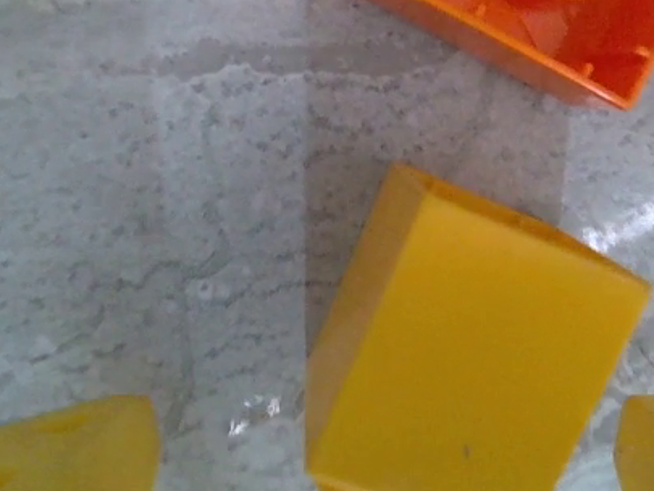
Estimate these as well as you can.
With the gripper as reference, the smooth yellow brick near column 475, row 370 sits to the right.
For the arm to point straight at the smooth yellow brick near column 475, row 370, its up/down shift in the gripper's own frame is 1.9 centimeters up.
